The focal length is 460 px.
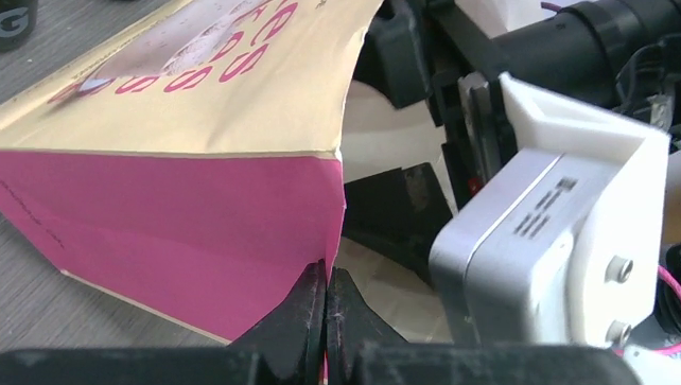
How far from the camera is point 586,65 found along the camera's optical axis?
14.9 centimetres

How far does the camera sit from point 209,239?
0.554ft

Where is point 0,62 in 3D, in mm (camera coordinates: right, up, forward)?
(-256, 98, 341)

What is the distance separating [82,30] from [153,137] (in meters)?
0.297

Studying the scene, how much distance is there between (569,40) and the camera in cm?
15.2

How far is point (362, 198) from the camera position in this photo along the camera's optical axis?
0.235m

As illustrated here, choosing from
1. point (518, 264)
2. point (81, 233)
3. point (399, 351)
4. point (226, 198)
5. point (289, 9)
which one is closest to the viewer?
point (399, 351)

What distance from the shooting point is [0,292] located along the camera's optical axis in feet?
0.956

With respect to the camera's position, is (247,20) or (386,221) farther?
(386,221)

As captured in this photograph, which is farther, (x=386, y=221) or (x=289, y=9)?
(x=386, y=221)

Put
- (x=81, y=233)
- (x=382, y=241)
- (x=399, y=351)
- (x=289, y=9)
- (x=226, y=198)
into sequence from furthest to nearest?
(x=81, y=233) > (x=382, y=241) > (x=289, y=9) > (x=226, y=198) > (x=399, y=351)

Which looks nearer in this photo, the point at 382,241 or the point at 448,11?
the point at 448,11

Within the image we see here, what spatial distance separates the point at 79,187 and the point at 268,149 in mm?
125

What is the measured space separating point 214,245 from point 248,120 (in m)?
0.058

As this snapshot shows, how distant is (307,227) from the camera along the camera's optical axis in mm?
135

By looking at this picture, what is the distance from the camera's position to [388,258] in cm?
21.3

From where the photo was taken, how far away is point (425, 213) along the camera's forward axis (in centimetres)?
21.2

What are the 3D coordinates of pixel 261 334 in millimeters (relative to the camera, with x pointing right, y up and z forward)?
(-15, -27, 85)

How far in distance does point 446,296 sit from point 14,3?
1.129ft

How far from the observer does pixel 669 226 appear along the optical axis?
65.5 centimetres

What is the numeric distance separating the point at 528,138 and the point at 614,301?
43 millimetres

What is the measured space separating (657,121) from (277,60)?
0.122m

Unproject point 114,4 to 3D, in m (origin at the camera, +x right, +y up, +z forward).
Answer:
(-0.199, 0.165, 0.405)
